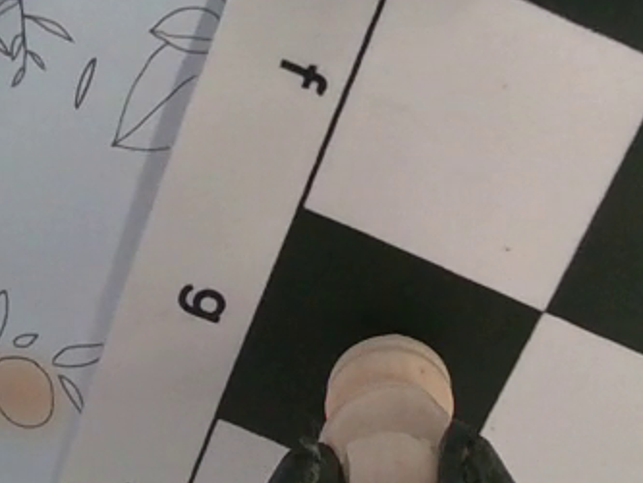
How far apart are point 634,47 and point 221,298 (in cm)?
6.7

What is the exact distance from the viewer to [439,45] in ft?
0.35

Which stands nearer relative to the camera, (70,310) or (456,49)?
(456,49)

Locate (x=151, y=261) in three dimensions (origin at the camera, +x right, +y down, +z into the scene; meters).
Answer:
(-0.025, 0.003, 0.125)

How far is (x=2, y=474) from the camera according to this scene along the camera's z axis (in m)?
0.14

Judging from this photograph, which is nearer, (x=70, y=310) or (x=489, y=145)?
(x=489, y=145)

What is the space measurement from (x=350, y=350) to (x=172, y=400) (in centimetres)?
3.0

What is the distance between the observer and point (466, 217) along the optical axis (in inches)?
4.49

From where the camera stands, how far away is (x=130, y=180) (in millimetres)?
123

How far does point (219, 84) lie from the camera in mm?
114

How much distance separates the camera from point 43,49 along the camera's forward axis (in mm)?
119

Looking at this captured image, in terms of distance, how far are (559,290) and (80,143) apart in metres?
0.07

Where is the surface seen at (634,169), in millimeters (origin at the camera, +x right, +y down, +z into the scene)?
(41, -10, 108)

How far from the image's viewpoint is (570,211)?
0.11 metres

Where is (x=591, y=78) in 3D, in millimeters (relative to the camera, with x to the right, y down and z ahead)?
(35, -21, 105)

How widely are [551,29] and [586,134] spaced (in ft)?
0.05

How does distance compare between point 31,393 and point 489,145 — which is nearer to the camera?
point 489,145

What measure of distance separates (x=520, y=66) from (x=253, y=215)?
0.04 metres

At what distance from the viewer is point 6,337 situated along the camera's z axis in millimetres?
135

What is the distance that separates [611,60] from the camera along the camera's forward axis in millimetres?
104
